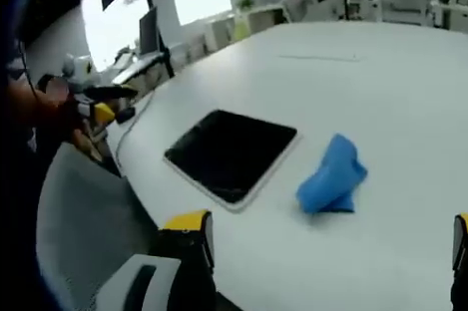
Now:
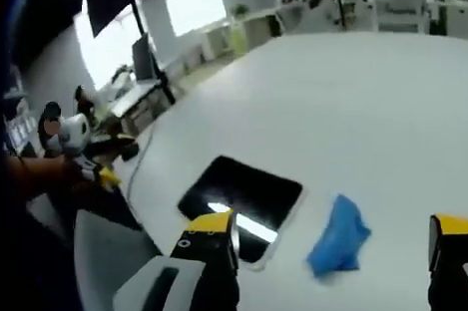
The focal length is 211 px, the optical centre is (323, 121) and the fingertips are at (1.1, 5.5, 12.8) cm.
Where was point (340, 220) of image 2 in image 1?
[335, 158]
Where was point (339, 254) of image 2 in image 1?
[332, 193]
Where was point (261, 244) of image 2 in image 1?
[247, 183]
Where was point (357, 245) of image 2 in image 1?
[353, 185]
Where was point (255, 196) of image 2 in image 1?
[247, 141]
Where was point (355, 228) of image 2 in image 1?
[351, 167]
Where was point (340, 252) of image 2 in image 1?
[333, 191]
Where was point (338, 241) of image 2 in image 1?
[331, 179]
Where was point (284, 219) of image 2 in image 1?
[275, 160]
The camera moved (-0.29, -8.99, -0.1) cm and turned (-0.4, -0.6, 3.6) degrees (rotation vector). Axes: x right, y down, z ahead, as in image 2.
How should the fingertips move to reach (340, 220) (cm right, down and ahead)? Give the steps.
In image 1: (335, 158)
Lens distortion: too large to triangulate
Depth by eye ≈ 24.8 cm
Right of the camera ≈ 2.1 cm
Down from the camera ≈ 12.8 cm
Offset = (right, down, depth) − fingertips = (2.1, 12.8, 24.8) − (1.1, 5.5, 12.8) = (1.0, 7.3, 12.0) cm
Between the fingers? no
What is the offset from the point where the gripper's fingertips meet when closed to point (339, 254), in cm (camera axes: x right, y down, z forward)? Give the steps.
In image 1: (332, 193)
Lens distortion: too large to triangulate
Depth by eye ≈ 21.0 cm
Right of the camera ≈ 1.9 cm
Down from the camera ≈ 15.6 cm
Offset = (right, down, depth) − fingertips = (1.9, 15.6, 21.0) − (1.1, 5.5, 12.8) = (0.8, 10.1, 8.2) cm
Between the fingers? no
